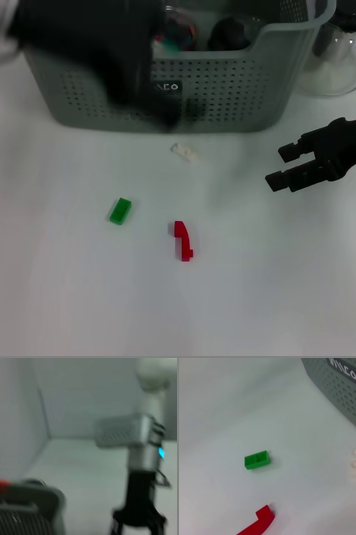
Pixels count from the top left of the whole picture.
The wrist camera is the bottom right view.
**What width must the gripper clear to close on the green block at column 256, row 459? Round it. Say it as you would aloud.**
two centimetres

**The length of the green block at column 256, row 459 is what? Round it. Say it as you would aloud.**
four centimetres

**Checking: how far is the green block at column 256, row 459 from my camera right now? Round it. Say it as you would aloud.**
thirty-seven centimetres

